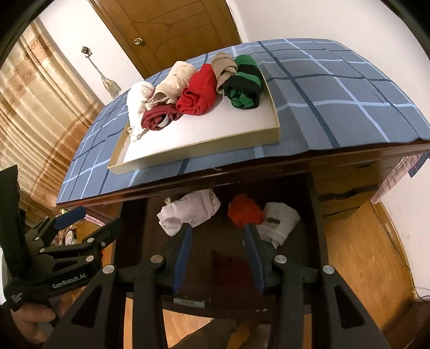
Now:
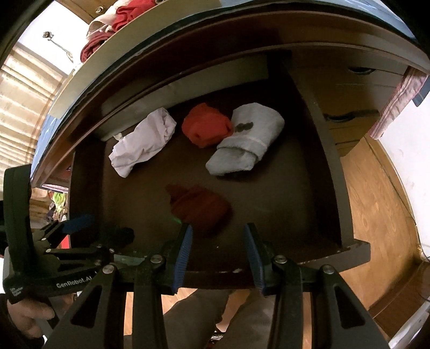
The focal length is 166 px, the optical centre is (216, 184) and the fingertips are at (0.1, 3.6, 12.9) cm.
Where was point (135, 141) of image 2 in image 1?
[184, 210]
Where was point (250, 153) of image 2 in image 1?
[276, 241]
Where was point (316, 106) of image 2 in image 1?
[319, 211]
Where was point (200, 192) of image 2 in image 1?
[236, 260]
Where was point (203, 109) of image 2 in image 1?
[244, 201]
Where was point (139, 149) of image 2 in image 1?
[187, 217]
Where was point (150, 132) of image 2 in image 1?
[199, 207]
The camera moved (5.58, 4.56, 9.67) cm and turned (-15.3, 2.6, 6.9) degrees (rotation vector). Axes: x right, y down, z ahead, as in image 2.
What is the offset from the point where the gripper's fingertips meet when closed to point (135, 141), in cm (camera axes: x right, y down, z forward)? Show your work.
In image 1: (184, 210)
Lens distortion: too large to triangulate
Estimated depth ~ 25.3 cm
Right of the camera ~ -13.9 cm
Down from the camera ~ -7.3 cm
From the fingertips = (right, down, depth) - fingertips = (-13.9, -7.3, 25.3) - (0.1, 3.6, 12.9) = (-14.0, -10.9, 12.4) cm
If I closed now, would that point be between the fingertips? no
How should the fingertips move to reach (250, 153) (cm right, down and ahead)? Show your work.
In image 1: (276, 241)
Lens distortion: too large to triangulate
Estimated depth ~ 16.8 cm
Right of the camera = (x - centre x) * depth / focal length = (250 - 216) * 16.8 / 166 = 3.4 cm
Down from the camera = (y - centre y) * depth / focal length = (153 - 184) * 16.8 / 166 = -3.1 cm
From the fingertips = (right, down, depth) - fingertips = (3.4, -3.1, 16.8) - (0.1, 3.6, 12.9) = (3.3, -6.7, 3.9) cm
If I closed now, would that point be between the fingertips? no
